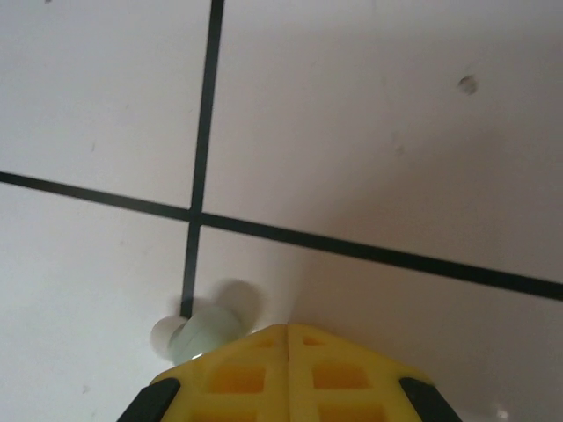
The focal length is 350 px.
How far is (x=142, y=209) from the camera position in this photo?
10.3cm

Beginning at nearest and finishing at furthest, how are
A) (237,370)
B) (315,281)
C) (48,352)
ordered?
(237,370) → (315,281) → (48,352)

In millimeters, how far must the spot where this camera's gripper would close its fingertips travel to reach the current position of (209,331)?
22

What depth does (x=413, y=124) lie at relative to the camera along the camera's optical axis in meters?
0.079

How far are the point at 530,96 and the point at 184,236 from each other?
0.090m

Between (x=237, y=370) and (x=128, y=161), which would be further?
(x=128, y=161)

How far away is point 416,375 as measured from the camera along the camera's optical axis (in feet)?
0.209

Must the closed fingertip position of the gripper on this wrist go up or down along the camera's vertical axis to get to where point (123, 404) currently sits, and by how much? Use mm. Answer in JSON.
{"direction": "down", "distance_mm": 29}

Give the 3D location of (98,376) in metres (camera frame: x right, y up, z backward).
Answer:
(-0.062, -0.055, -0.116)

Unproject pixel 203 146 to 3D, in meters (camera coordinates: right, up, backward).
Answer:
(-0.021, 0.019, -0.095)

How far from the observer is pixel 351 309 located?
3.50 inches

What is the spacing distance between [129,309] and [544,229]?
0.113 m

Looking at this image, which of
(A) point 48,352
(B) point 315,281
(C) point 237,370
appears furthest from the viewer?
(A) point 48,352

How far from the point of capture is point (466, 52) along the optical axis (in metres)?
0.074

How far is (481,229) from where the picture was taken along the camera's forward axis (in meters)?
0.078

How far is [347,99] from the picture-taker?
83 millimetres

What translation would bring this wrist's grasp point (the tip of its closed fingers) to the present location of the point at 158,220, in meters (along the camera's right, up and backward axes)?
(-0.038, 0.033, -0.009)

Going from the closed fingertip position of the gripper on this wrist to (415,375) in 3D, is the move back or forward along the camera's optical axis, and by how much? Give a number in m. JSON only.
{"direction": "back", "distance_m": 0.029}

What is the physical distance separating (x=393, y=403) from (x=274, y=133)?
64 millimetres

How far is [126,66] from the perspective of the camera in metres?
0.099

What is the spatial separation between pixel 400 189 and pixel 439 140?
1.4cm

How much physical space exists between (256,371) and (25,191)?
0.101 meters

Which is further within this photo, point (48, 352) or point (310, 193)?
point (48, 352)

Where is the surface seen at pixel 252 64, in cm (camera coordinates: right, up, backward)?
(-0.7, 3.8, -8.8)

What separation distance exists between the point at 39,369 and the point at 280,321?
0.096 metres

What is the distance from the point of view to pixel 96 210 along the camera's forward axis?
108 millimetres

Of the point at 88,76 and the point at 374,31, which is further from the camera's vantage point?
the point at 88,76
